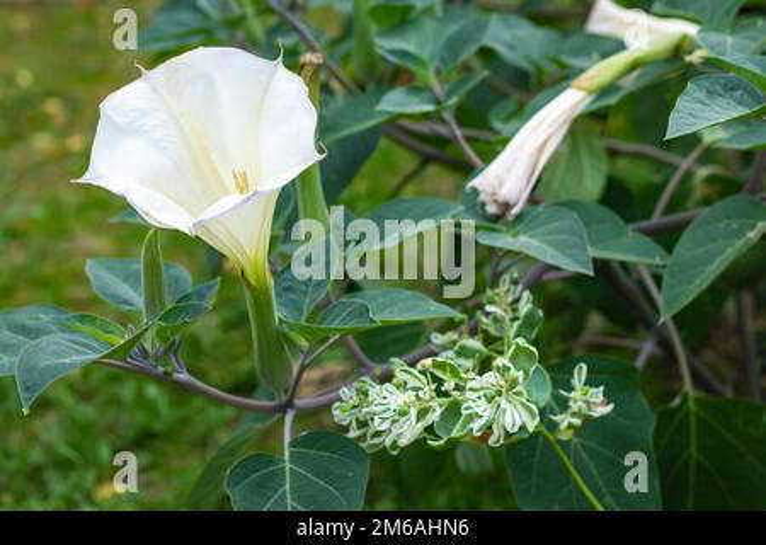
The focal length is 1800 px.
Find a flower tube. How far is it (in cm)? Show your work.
Position in the image: (213, 160)
Endpoints: (172, 58), (288, 378)
Span in the image = sqrt((288 - 172)^2 + (378 - 58)^2) = 340 px
Physical span: about 15.5 cm
Distance = focal length * physical span / span in the image = 1800 * 15.5 / 340 = 82.1 cm
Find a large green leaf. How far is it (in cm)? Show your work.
Position in the image: (373, 312)
Endpoints: (288, 324), (458, 312)
Span in the image = sqrt((458 - 288)^2 + (324 - 312)^2) = 170 px
Physical span: about 8.0 cm
Distance = focal length * physical span / span in the image = 1800 * 8.0 / 170 = 84.7 cm
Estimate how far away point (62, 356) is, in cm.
80.3
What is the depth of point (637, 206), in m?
1.234
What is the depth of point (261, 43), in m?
1.192
